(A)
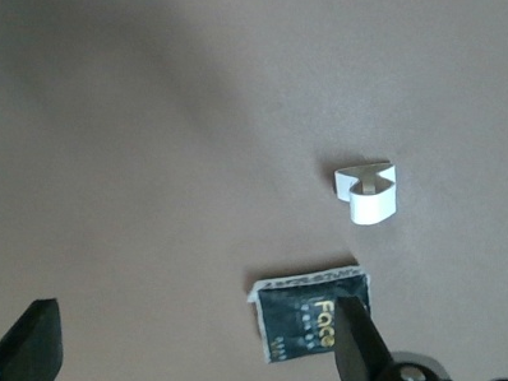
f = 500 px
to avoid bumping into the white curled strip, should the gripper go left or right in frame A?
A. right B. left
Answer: B
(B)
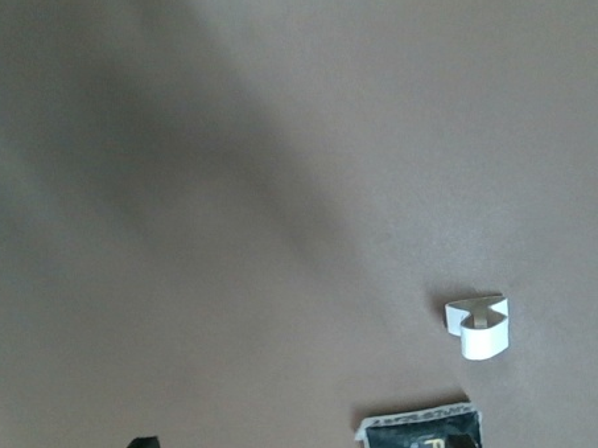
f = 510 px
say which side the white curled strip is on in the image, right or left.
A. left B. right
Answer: B
